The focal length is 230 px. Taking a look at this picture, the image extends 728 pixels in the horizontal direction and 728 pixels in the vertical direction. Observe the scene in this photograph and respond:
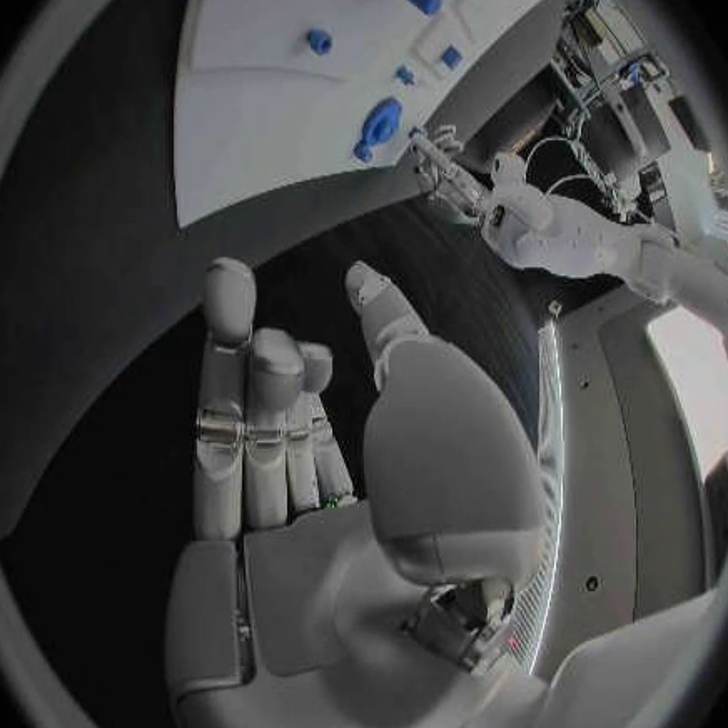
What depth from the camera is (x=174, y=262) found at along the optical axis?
0.553 feet

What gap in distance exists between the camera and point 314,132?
178 millimetres

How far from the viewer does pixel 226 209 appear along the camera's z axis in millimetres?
180

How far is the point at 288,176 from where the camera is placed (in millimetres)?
205

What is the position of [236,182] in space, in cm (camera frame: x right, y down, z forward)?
(-11.2, -13.1, 15.7)

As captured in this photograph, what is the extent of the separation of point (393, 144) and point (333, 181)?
0.391ft

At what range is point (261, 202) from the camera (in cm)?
21.5

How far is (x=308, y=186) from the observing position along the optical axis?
25.8 centimetres

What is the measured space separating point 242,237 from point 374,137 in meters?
0.191

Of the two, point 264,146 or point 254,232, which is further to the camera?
point 254,232

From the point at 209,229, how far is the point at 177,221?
0.047 m

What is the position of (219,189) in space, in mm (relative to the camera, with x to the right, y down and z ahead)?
(-122, -121, 147)

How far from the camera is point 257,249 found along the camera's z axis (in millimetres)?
281

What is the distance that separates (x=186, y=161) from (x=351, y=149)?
21.0 cm

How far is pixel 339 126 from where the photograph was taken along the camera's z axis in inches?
7.62

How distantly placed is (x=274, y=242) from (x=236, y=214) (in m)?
0.109

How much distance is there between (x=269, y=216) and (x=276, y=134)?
0.108 meters

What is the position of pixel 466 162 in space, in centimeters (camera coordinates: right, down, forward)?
(61.7, -96.7, 107.5)

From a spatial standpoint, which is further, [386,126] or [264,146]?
[386,126]

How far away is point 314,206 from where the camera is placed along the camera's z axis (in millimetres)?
311
